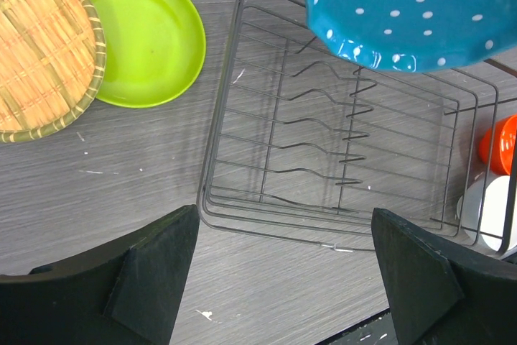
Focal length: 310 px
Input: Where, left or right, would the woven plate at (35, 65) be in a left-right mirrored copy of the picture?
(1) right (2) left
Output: 1
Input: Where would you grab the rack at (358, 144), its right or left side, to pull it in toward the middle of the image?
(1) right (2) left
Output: 2
